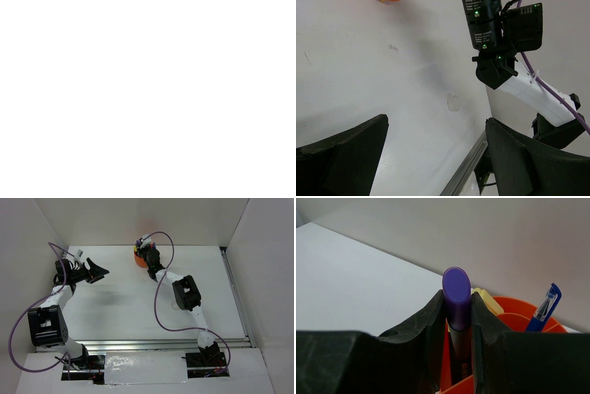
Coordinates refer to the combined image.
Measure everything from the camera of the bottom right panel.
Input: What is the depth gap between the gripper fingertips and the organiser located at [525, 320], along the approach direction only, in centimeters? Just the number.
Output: 1.2
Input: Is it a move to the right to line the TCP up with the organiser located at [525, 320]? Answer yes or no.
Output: yes
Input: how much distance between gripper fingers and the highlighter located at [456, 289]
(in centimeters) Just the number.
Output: 2.5
